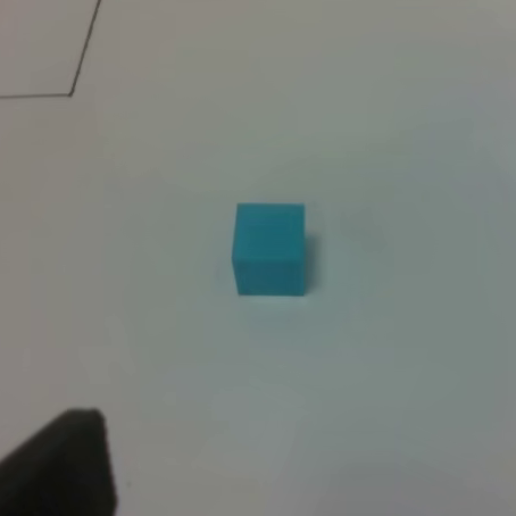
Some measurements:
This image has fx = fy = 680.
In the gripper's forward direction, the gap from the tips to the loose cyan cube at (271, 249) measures 23.4 cm.
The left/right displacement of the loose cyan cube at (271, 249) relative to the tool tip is 2.9 cm left.
